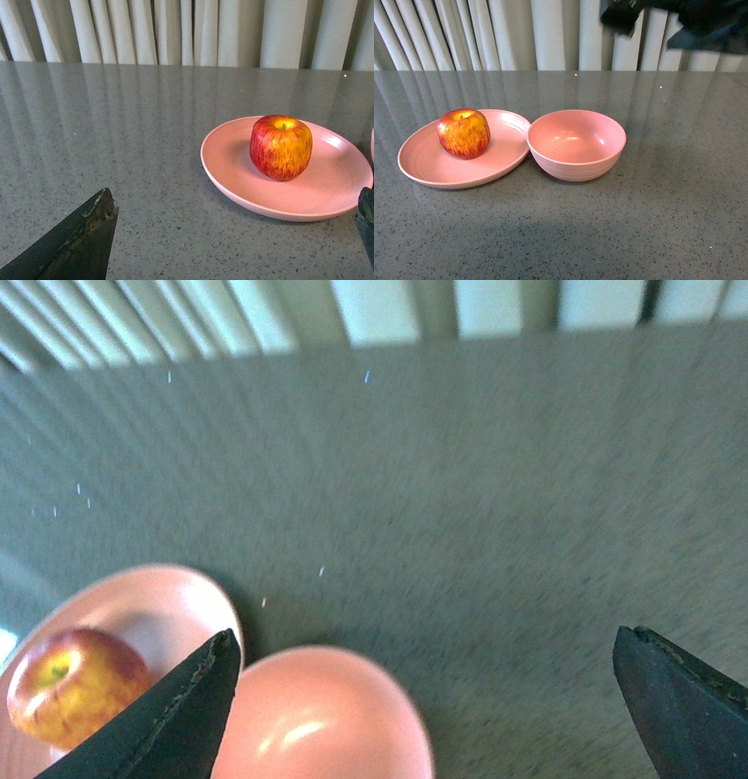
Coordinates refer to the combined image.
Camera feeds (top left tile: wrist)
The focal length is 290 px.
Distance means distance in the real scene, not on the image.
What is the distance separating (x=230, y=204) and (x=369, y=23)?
23.98 inches

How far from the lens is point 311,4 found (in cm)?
64.2

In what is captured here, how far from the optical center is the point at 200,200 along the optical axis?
0.316 metres

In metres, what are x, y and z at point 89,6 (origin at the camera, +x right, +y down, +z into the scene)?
(-0.225, -0.311, 0.678)

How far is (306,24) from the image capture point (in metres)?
0.666

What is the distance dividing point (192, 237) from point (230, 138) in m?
0.164

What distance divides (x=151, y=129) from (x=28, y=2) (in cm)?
50.5

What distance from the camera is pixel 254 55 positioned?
2.400ft

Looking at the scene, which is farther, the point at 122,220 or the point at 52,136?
the point at 52,136

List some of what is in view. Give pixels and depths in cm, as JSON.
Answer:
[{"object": "apple", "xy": [281, 147], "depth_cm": 29.9}, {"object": "plate", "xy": [223, 181], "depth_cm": 32.3}]

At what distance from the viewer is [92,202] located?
0.290 feet

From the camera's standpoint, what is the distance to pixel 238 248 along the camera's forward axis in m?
0.262

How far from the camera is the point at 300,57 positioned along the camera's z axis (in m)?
0.717

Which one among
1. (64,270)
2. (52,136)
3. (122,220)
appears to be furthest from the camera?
(52,136)

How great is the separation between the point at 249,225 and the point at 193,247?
0.195 feet

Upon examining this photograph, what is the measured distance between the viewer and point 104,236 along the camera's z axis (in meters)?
0.092

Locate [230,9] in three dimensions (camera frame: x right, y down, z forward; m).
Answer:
(0.100, -0.297, 0.647)

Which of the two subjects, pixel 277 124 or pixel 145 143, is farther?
pixel 145 143
